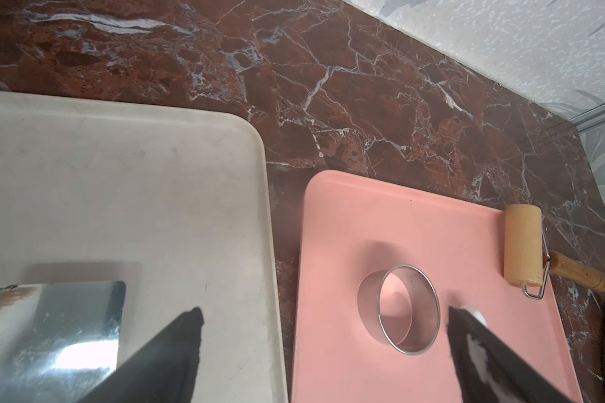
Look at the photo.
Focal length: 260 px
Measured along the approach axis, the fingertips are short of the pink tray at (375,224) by 17.7 centimeters.
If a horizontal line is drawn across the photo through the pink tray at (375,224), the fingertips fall below it.
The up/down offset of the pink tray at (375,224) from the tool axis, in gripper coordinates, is 9.1 centimeters down.
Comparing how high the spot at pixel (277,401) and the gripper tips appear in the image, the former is lower.
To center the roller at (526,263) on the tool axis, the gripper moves 26.4 centimeters to the right and 16.1 centimeters down.
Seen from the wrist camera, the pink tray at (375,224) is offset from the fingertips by 5.9 centimeters to the right.
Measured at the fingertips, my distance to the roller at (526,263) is 36.4 centimeters.
